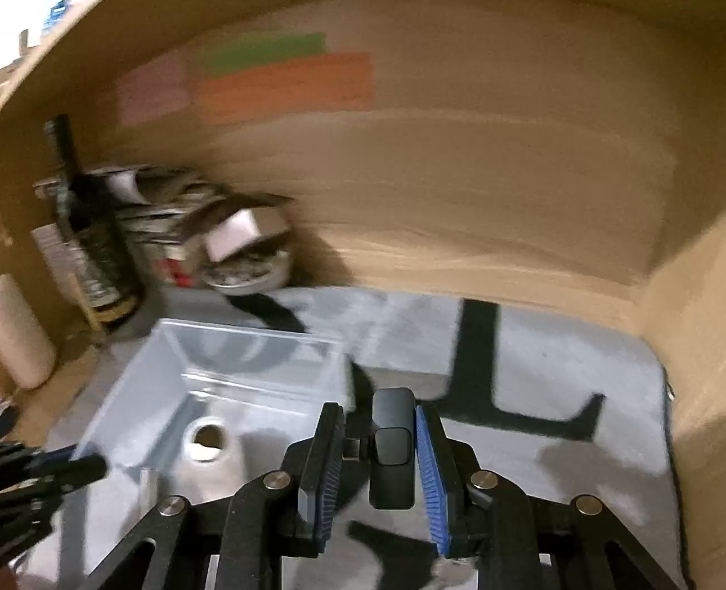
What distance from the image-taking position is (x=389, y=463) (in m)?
0.11

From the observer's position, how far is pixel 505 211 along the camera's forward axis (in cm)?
33.5

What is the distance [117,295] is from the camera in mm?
321

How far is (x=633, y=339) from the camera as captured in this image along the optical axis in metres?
0.27

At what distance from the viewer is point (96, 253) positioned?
0.943ft

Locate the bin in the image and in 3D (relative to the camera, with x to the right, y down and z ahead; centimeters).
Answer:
[250, 363], at (-9.1, 5.3, 26.5)

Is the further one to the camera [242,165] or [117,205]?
[242,165]

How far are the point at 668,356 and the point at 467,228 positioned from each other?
0.25 metres

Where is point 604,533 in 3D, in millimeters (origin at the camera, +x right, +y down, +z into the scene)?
(50, 48, 46)

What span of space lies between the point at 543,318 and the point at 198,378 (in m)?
0.34

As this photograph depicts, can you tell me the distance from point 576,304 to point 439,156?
234mm

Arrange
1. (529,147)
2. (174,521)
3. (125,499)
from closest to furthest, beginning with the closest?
1. (174,521)
2. (125,499)
3. (529,147)

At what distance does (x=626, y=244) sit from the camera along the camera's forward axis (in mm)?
297

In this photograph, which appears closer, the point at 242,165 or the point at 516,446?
the point at 516,446

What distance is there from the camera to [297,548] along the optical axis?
0.193 ft

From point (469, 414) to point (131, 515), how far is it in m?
0.29

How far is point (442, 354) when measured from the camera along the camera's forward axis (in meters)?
0.31

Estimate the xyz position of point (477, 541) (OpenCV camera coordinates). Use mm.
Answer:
(24, 52, 57)
